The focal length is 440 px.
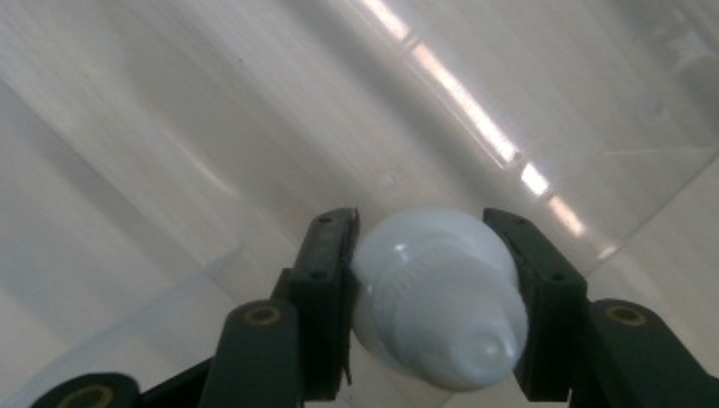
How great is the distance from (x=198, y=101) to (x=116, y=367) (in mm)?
106

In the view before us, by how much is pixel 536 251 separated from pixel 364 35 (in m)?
0.09

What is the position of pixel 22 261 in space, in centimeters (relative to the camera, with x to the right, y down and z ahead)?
(-12.4, 2.1, 16.4)

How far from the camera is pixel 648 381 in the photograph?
53 millimetres

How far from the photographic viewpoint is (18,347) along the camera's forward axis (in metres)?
0.17

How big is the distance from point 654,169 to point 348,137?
0.10 meters

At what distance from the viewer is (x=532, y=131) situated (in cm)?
14.5

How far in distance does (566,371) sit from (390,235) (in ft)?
0.13

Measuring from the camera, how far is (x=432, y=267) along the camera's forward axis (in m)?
0.07

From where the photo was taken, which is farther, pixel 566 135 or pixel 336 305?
pixel 566 135

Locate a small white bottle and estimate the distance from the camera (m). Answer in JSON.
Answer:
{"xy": [434, 305], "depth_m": 0.067}

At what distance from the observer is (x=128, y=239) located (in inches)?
6.27

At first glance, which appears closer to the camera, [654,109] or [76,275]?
[654,109]

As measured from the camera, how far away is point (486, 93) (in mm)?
144

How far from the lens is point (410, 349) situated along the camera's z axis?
68 mm

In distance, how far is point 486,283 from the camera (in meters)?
0.07

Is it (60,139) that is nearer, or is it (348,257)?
(348,257)

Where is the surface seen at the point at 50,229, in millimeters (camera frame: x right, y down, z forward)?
(-112, 9, 161)
